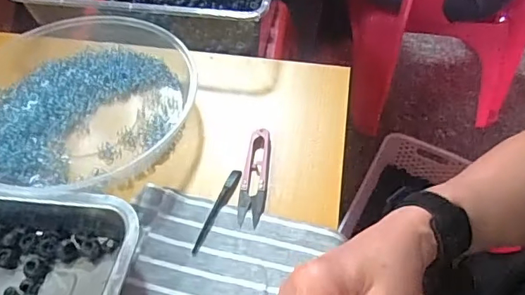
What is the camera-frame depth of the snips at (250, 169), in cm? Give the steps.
Opposite edges: (267, 130), (253, 228)
True size across the view ≈ 9.3 cm
Apparent size = √((267 - 253)² + (228 - 130)²) = 99 px
Focal length ≈ 490 px
Depth = focal length × true size / apparent size = 490 × 9.3 / 99 = 46.0 cm
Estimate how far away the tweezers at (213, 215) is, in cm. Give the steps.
Opposite edges: (238, 170), (192, 255)
True size across the view ≈ 8.7 cm
Apparent size = √((238 - 192)² + (255 - 170)²) = 97 px
Depth = focal length × true size / apparent size = 490 × 8.7 / 97 = 43.9 cm
